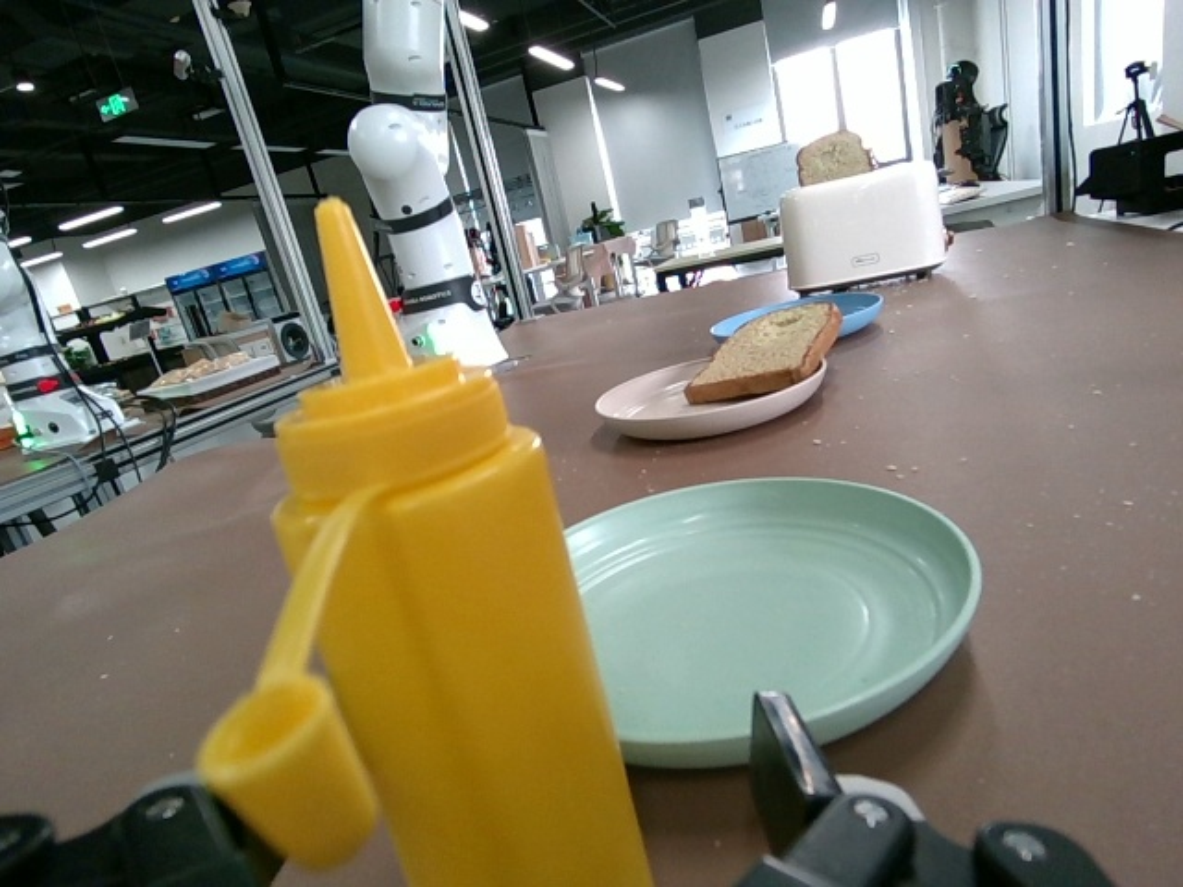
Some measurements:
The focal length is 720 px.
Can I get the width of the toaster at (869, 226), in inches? 6.0 inches
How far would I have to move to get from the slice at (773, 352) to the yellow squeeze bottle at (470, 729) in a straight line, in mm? 551 millimeters
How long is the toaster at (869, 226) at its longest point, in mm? 226 millimeters
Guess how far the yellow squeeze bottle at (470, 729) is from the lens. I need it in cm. 10.7 centimeters
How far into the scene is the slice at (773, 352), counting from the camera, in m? 0.615 meters
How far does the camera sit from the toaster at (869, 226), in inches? 41.0 inches
